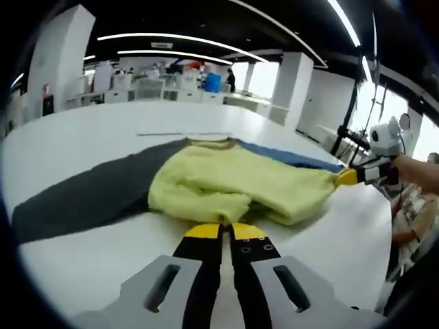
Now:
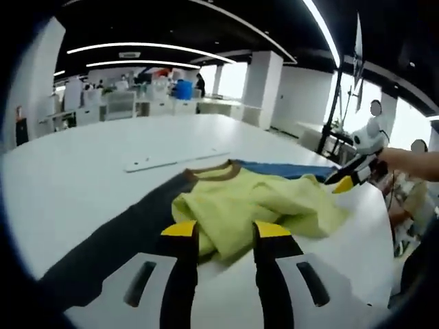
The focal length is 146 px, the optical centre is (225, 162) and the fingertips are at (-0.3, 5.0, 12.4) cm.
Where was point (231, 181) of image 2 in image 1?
[223, 152]
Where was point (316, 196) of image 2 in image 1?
[311, 184]
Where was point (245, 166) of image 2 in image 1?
[243, 144]
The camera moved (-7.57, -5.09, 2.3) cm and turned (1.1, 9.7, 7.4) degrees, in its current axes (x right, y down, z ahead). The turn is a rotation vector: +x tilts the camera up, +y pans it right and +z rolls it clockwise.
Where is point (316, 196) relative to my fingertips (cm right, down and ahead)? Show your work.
In image 1: (311, 184)
Lens distortion: too large to triangulate
Estimated depth ≈ 26.8 cm
Right of the camera ≈ 20.0 cm
Down from the camera ≈ 7.5 cm
Offset = (right, down, depth) - fingertips = (20.0, 7.5, 26.8) - (-0.3, 5.0, 12.4) = (20.3, 2.5, 14.4) cm
Between the fingers? no
